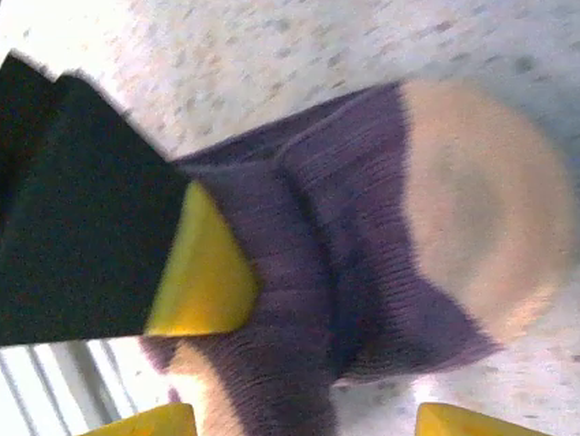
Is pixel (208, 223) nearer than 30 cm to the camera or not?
yes
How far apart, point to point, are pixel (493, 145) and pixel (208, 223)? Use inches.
roughly 2.8 in
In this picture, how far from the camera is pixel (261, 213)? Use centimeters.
roughly 13.7 cm
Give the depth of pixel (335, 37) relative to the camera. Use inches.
roughly 6.1 in
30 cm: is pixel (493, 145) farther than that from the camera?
no
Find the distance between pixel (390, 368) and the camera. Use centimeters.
roughly 14.8 cm
